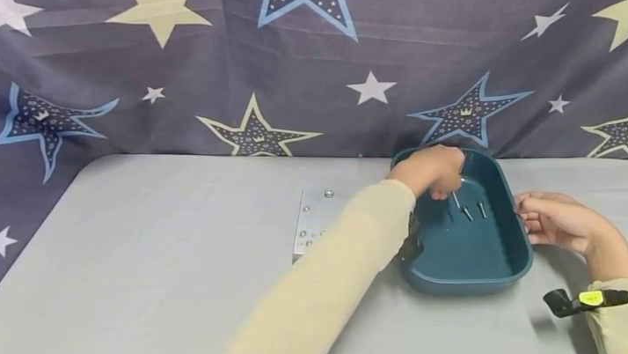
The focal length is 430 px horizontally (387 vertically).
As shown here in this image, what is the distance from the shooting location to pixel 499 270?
542 mm

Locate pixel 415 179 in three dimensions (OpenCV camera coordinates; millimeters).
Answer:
(111, 3, 458)

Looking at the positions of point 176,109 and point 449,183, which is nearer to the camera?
point 449,183

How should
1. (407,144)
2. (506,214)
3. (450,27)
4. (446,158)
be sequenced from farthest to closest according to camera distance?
(407,144), (506,214), (446,158), (450,27)

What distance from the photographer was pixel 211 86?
642 mm

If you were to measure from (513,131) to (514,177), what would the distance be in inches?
3.46

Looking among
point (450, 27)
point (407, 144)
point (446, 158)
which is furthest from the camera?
point (407, 144)

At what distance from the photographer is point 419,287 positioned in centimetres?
52.5

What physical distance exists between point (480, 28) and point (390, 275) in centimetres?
35.7

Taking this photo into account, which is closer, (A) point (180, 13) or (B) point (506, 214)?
(A) point (180, 13)

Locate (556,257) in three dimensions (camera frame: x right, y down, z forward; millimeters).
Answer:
(334, 124, 564)

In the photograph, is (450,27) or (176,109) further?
(176,109)

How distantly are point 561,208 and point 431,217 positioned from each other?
7.25 inches

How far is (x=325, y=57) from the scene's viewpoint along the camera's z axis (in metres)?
0.52

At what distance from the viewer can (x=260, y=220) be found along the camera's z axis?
642mm

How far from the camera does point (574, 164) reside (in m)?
0.66

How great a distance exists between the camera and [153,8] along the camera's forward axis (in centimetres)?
52.0

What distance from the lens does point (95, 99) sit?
0.63 meters

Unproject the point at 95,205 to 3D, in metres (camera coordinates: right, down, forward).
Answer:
(-0.312, 0.042, 0.682)

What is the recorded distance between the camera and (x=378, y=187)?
0.43 metres

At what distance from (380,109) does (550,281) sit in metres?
0.34

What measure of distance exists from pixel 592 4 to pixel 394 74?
26.8cm

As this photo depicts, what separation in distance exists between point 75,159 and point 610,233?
2.477ft
